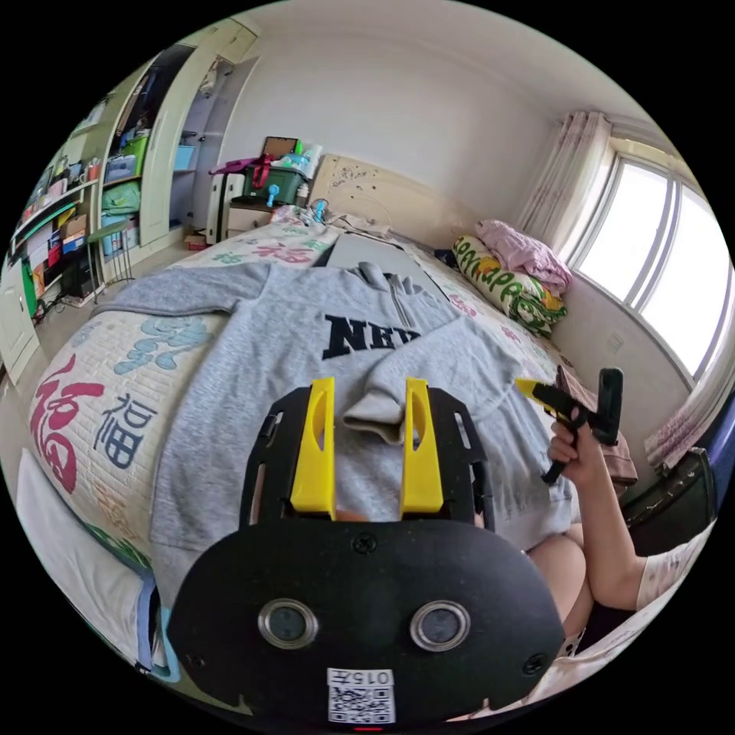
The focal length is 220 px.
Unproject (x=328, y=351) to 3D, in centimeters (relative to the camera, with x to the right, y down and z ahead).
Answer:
(-8.0, -4.5, 40.6)

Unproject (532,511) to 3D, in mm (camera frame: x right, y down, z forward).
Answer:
(301, 251, 281)

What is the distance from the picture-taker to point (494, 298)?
143.9 cm

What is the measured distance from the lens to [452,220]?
2.098 m

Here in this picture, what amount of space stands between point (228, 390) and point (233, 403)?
0.029 meters

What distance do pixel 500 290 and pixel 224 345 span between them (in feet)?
5.649

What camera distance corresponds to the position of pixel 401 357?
0.463 m

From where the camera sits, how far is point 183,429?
22.0 cm

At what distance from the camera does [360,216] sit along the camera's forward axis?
2.058 metres

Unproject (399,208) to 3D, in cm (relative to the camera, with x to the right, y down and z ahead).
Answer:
(33.8, -191.4, 202.4)

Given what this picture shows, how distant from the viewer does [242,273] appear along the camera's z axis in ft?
1.799

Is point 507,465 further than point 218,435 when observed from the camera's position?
Yes

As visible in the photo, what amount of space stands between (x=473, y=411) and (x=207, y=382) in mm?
499

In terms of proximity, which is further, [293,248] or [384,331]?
[293,248]

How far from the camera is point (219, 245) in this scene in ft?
2.419

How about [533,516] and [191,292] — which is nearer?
[533,516]

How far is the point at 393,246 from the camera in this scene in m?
1.666

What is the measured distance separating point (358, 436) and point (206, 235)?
2898 mm

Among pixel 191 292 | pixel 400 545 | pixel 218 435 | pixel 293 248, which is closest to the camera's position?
pixel 400 545

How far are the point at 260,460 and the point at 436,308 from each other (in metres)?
0.800

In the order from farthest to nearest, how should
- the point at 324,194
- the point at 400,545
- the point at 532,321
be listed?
1. the point at 324,194
2. the point at 532,321
3. the point at 400,545

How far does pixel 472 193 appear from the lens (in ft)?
6.096

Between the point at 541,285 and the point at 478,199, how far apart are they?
154.0 centimetres
